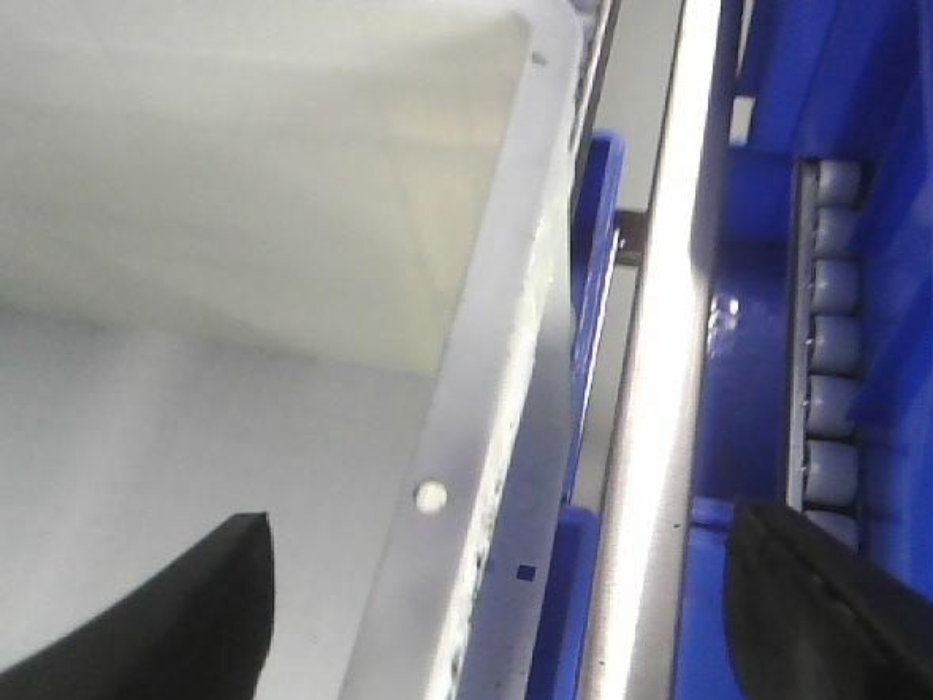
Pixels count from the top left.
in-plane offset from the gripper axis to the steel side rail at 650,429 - right by 2.8 inches and down by 3.7 inches
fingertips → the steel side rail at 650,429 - 10.0 inches
